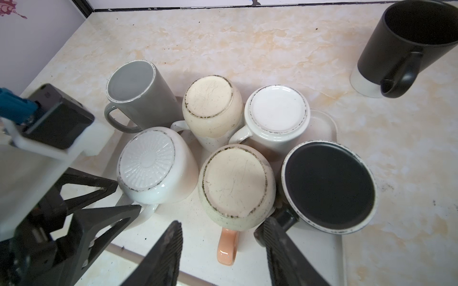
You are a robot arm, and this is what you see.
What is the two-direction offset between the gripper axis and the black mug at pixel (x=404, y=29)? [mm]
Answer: right 280 and up 113
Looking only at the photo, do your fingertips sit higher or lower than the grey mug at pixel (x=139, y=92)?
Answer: Lower
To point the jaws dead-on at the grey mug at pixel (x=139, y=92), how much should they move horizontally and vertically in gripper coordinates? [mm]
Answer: left 108 and up 39
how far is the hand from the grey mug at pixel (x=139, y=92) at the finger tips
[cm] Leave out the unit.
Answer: 19.2
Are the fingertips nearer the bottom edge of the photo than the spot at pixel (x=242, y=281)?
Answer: No
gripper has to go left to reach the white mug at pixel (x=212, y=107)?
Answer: Yes
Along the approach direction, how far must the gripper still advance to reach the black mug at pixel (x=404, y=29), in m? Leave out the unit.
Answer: 0.219
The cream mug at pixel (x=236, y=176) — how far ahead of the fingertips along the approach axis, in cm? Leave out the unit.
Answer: 7.1
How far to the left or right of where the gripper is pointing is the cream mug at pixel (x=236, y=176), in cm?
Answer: right 1.7
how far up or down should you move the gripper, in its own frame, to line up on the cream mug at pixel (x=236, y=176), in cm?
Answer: down 2.4
